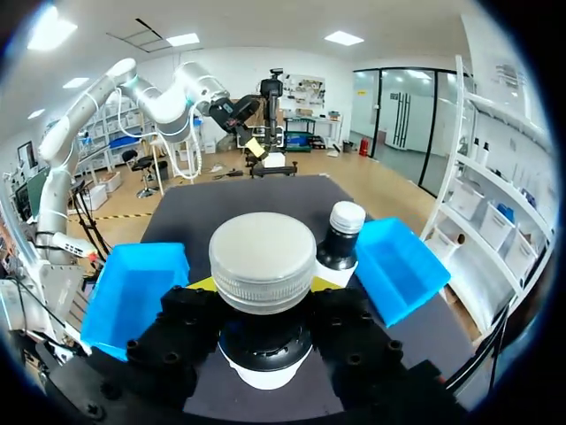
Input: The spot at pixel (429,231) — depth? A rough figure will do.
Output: Its depth is about 1.2 m.
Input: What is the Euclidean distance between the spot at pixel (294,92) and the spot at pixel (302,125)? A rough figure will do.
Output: Estimated: 0.9 m.
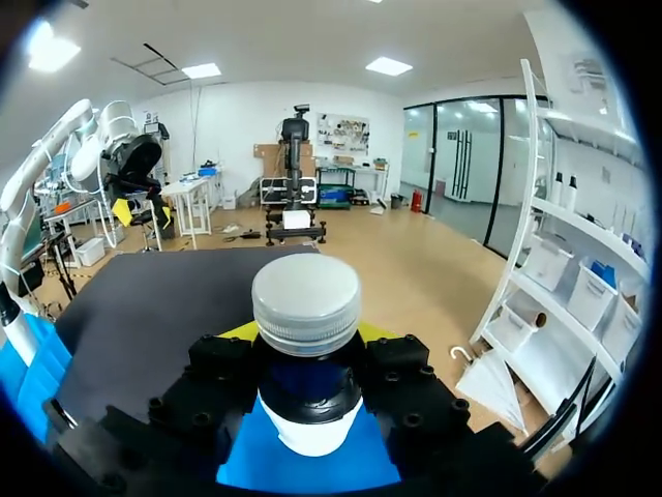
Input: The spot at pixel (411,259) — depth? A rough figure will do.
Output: Its depth is about 2.3 m.
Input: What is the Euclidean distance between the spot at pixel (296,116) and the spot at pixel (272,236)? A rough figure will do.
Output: Estimated: 1.4 m.
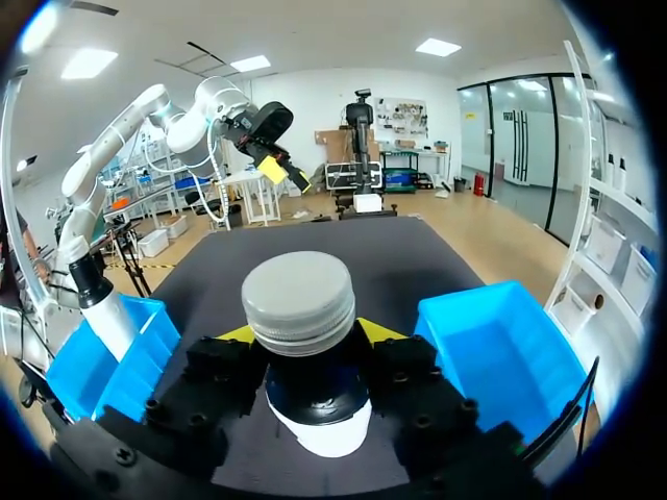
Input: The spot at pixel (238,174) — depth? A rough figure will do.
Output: Its depth is about 2.4 m.
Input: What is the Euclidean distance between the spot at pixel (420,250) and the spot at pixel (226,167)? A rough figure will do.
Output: Estimated: 4.4 m.
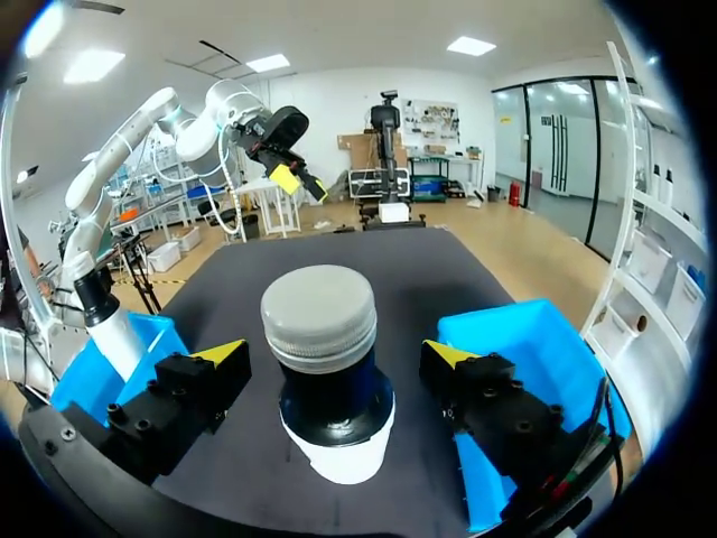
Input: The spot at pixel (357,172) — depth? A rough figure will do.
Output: Its depth is about 3.5 m.
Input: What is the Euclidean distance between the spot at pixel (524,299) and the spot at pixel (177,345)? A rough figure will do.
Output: Estimated: 2.0 m.
